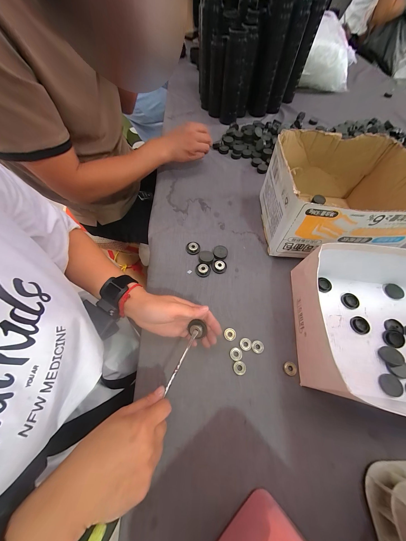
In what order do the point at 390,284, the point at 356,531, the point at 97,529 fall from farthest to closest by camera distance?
the point at 390,284, the point at 356,531, the point at 97,529

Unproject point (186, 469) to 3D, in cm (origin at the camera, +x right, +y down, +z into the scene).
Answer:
(-2.3, 28.0, 25.3)

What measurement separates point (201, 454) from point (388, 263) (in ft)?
1.496

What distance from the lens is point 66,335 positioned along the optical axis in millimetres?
197

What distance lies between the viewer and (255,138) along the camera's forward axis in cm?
61.0

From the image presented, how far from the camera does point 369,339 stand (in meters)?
0.339

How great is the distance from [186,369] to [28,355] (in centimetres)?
21.0

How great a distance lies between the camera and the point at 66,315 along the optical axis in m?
0.201

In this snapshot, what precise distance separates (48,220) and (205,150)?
434 mm

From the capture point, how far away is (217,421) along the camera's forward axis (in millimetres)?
281

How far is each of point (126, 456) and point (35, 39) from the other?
1.910 feet

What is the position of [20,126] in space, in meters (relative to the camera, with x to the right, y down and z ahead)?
(-0.298, -0.236, 0.294)

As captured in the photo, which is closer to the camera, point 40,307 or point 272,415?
point 40,307

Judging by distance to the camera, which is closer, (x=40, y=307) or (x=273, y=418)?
(x=40, y=307)

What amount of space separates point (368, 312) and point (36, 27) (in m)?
0.754

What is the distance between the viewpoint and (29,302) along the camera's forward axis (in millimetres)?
171

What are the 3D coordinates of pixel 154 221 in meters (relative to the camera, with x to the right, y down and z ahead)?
(-0.125, -0.125, 0.461)

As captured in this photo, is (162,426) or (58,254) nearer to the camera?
(162,426)

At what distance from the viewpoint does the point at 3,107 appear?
272mm

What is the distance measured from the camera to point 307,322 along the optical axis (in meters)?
0.302

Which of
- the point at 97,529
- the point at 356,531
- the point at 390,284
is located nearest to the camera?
the point at 97,529

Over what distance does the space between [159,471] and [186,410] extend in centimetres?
7.7

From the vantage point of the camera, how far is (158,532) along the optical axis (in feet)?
0.746
